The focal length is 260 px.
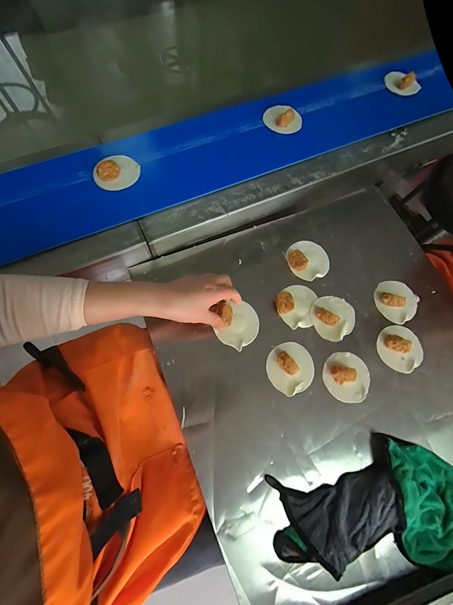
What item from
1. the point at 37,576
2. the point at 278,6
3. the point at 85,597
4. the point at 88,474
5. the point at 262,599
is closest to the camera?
the point at 37,576

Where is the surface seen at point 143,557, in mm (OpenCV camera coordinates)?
(-122, 376, 387)

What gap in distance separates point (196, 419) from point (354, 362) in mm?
301

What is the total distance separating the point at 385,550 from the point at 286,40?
7.215ft

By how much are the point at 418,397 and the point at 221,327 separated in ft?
1.249

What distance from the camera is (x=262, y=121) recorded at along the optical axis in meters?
0.587

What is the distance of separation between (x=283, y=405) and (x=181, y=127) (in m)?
0.610

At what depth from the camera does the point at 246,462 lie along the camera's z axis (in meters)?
0.421

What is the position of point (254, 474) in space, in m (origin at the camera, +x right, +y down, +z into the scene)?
(0.044, 0.272, 0.415)

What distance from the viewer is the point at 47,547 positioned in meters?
0.211

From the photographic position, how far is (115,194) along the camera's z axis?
571mm

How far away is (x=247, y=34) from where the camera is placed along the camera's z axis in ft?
4.659

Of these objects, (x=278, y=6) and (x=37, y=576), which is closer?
(x=37, y=576)

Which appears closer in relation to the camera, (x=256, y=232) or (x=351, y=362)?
(x=351, y=362)

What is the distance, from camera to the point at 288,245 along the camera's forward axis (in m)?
0.550

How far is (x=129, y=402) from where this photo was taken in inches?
18.60

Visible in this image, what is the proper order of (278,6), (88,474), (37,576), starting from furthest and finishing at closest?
(278,6)
(88,474)
(37,576)

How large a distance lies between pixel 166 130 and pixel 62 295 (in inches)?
17.47

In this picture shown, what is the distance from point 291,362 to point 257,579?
1.008 feet

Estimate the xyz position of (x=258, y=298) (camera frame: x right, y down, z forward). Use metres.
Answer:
(0.063, -0.008, 0.511)

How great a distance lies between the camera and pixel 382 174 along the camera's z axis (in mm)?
665

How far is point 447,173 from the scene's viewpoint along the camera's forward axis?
0.825m

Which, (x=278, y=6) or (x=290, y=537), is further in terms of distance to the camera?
(x=278, y=6)
